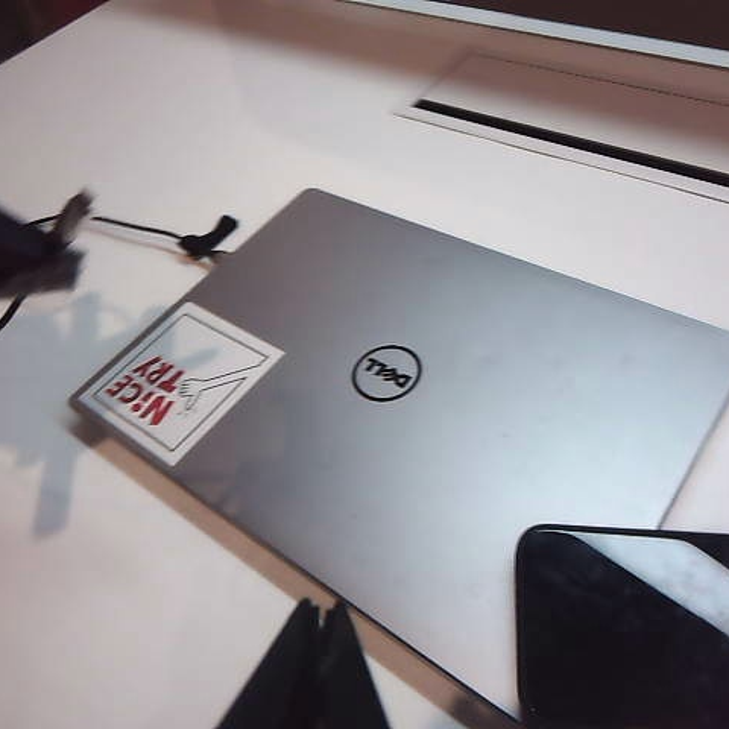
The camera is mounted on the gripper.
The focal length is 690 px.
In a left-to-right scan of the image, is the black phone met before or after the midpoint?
after
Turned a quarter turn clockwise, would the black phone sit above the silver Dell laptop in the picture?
no
